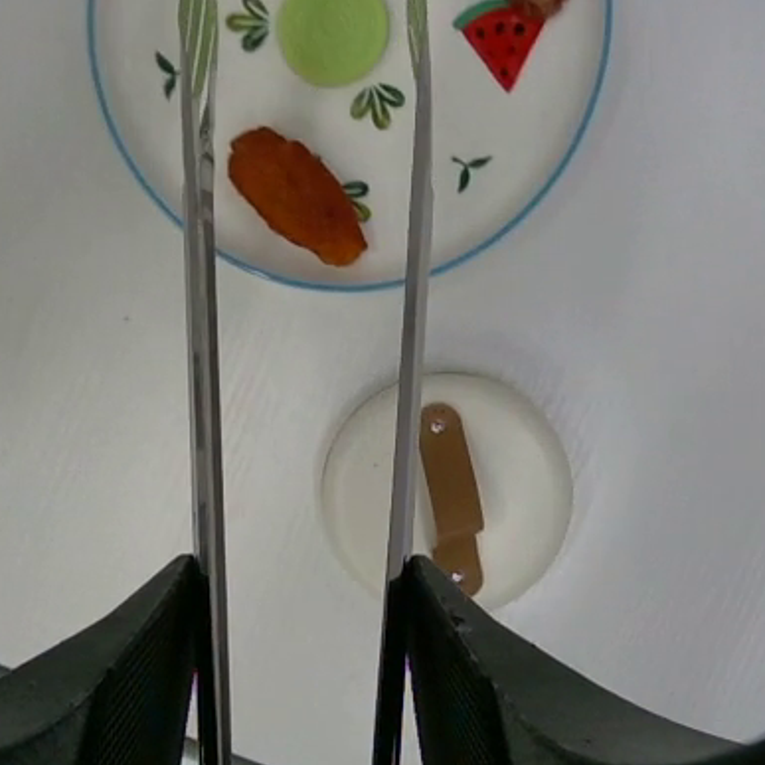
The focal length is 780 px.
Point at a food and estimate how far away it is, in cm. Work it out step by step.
Location: (281, 176)
Edges: (242, 134), (354, 260)
Size in pixels = √((354 − 242)² + (260 − 134)²) = 169 px
Real size ≈ 6.7 cm
Distance = focal length × real size / size in pixels = 780 × 6.7 / 169 = 30.9 cm
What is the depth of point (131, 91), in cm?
31.5
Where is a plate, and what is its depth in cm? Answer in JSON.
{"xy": [518, 84], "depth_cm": 31.4}
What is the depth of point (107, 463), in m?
0.350
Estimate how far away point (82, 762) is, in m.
0.075
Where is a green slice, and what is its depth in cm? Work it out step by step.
Location: (333, 20)
Edges: (277, 33), (388, 33)
Size in pixels = 388 − 277 = 111 px
Real size ≈ 4.5 cm
Distance = focal length × real size / size in pixels = 780 × 4.5 / 111 = 31.6 cm
